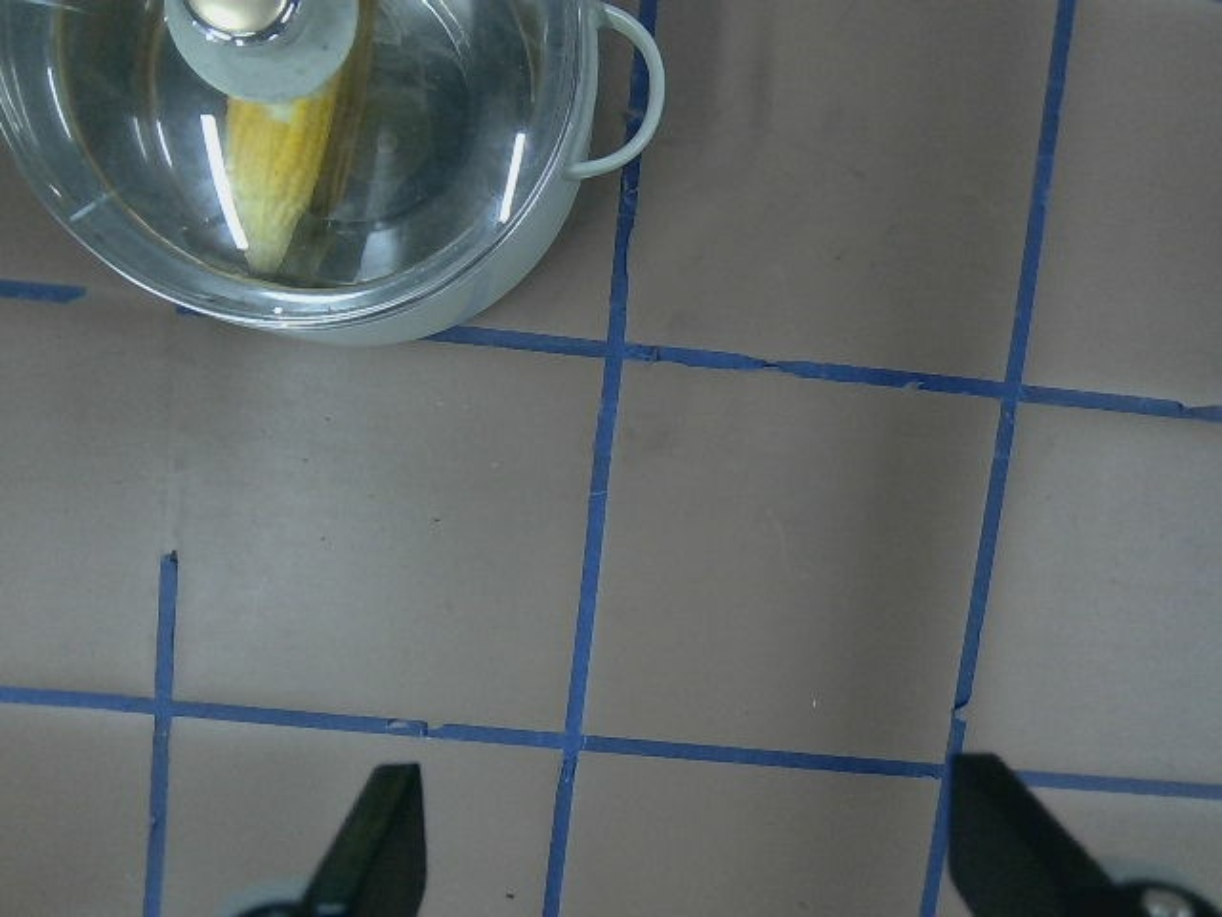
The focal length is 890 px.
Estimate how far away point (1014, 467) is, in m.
0.53
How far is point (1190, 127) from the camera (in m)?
0.51
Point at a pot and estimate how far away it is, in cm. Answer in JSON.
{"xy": [478, 287], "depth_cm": 40.9}
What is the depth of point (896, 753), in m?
0.55
